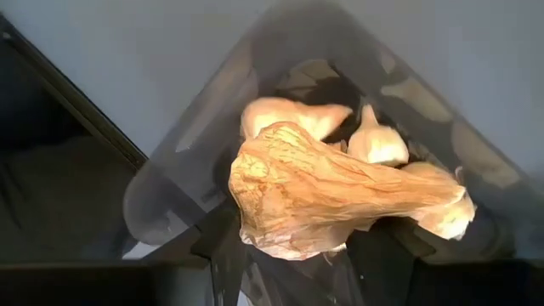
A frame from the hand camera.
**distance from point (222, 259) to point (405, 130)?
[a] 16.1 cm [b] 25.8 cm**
[a] 16.1 cm

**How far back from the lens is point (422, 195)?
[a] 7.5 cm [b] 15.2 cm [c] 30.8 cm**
[a] 7.5 cm

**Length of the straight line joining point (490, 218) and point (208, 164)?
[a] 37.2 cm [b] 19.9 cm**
[b] 19.9 cm

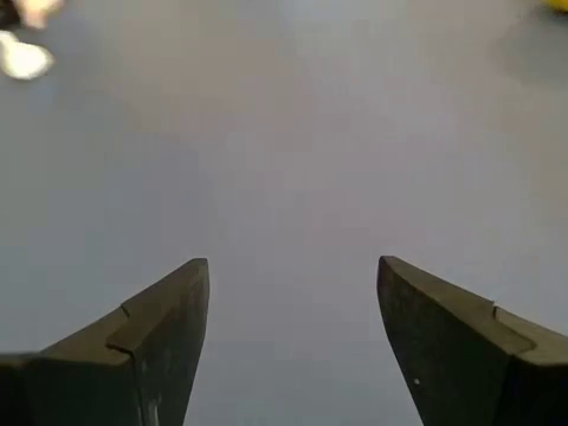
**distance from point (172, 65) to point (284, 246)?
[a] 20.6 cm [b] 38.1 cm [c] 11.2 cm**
[a] 20.6 cm

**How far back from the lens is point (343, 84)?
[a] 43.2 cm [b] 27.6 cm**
[b] 27.6 cm

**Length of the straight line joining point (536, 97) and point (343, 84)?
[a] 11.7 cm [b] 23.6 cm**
[a] 11.7 cm

